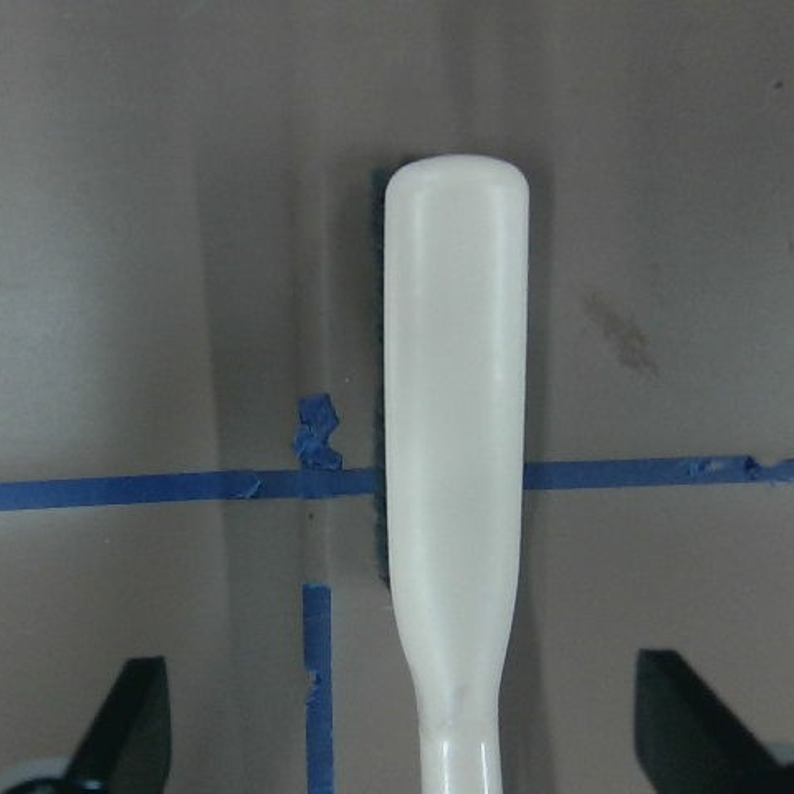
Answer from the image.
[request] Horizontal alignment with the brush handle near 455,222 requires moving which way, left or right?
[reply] Right
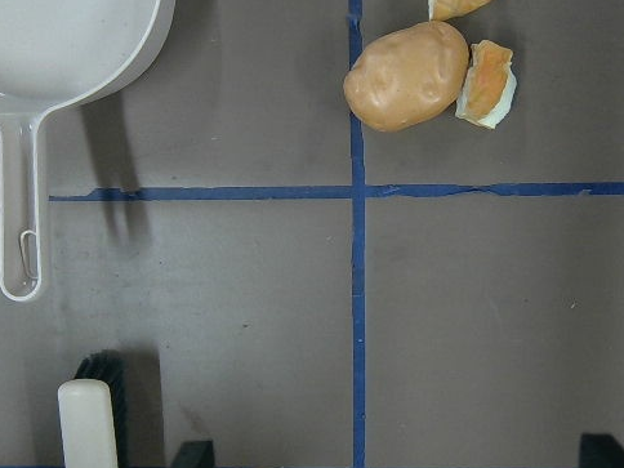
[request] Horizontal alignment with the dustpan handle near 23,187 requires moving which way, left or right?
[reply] Left
